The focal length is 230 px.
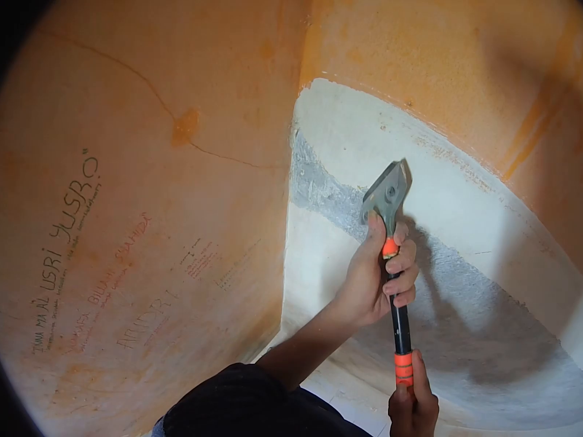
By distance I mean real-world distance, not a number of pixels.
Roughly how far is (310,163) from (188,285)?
0.846 ft

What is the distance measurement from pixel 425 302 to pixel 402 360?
179 mm

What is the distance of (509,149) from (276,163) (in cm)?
28.2

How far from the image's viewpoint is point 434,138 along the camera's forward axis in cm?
17.2

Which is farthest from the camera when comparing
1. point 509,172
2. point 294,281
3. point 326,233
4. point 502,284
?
point 294,281

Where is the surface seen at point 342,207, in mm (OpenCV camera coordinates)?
(77, -17, 333)

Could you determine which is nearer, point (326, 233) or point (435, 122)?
point (435, 122)

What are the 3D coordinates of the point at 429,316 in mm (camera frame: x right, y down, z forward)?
(268, 195, 351)

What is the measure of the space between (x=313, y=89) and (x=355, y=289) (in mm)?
230

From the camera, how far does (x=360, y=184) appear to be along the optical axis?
0.910 ft

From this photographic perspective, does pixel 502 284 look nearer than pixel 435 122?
No

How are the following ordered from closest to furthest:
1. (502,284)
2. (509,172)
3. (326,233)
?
1. (509,172)
2. (502,284)
3. (326,233)

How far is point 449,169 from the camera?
17.8cm

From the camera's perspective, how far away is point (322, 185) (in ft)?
1.09

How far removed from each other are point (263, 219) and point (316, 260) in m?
0.20

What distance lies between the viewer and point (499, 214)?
0.16 m

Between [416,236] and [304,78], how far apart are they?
246 mm

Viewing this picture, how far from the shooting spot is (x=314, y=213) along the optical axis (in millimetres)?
394

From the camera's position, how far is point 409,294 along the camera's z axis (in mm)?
207

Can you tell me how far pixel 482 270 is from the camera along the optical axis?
0.21 meters

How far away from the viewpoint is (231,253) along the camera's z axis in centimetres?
36.8

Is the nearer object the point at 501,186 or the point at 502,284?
the point at 501,186

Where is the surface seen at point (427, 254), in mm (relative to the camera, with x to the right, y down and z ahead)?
(187, 50, 268)
